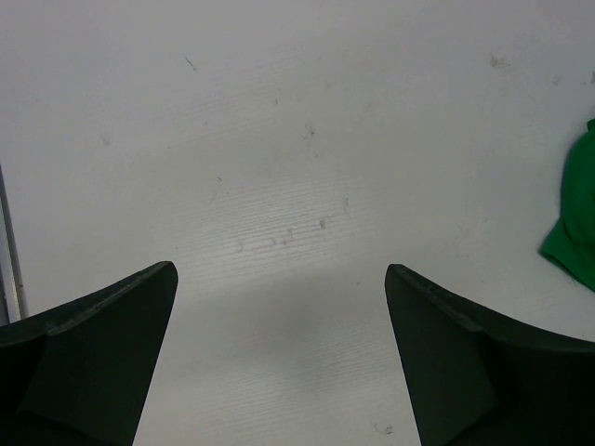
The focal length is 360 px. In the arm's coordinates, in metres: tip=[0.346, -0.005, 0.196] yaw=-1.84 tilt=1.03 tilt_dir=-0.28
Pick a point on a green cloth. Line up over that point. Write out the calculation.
Green cloth: at (569, 246)
Going straight down, the gripper lands at: (284, 276)
Offset right in the image ≈ 0.258 m
Offset up in the image ≈ 0.029 m
Image right, in the arm's axes = (cos(yaw), sin(yaw)) = (cos(-1.84), sin(-1.84)) = (-0.266, -0.964)
Image up, in the arm's axes = (-sin(yaw), cos(yaw)) = (0.964, -0.266)
Move = offset right × image right + offset up × image up = 0.258 × (-0.266, -0.964) + 0.029 × (0.964, -0.266) = (-0.041, -0.256) m
New position = tip + move = (0.346, -0.005) + (-0.041, -0.256) = (0.305, -0.261) m
Length of the move = √((-0.041)² + (-0.256)²) = 0.259 m
Lined up already (within 0.02 m)? 0.259 ≥ 0.02, so no
